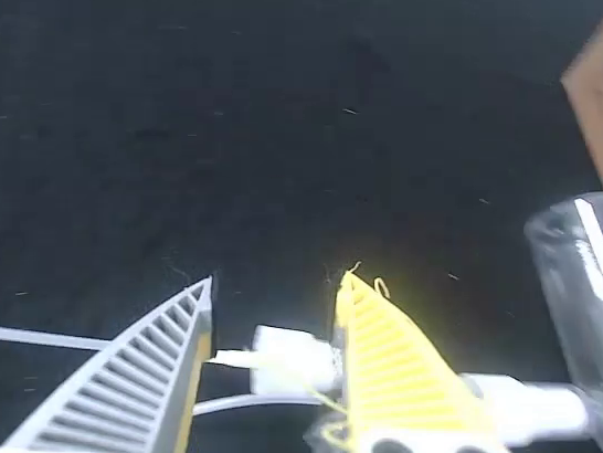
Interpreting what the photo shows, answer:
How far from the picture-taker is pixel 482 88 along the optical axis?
0.311 m

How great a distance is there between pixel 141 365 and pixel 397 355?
5.2 cm

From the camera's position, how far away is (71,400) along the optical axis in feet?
0.284

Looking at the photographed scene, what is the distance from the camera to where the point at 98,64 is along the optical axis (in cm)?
27.1

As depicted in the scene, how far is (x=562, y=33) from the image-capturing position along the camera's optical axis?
37.4cm

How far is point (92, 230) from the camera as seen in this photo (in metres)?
0.214

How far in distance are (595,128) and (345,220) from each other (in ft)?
0.587

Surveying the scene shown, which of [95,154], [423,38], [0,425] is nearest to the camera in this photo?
[0,425]

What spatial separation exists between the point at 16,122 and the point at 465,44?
0.271m

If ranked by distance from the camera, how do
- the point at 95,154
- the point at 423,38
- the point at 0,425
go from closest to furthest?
the point at 0,425 < the point at 95,154 < the point at 423,38

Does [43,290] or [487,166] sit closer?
[43,290]

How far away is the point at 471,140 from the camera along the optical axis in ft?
0.929

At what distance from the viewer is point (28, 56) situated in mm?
267

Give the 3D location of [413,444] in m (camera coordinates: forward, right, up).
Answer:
(0.079, 0.017, -0.034)

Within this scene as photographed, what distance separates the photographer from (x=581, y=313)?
0.741 ft

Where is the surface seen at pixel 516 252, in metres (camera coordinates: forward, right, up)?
(0.246, 0.102, -0.012)

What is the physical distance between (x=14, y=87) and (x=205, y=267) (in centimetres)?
14.4

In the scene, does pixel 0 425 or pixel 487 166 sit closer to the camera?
pixel 0 425

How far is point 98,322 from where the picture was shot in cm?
19.3

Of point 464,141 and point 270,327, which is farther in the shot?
point 464,141

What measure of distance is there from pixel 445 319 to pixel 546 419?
0.166 feet

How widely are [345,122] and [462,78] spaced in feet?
0.293

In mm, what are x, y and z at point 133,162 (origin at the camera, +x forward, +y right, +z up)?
(238, -81, 30)
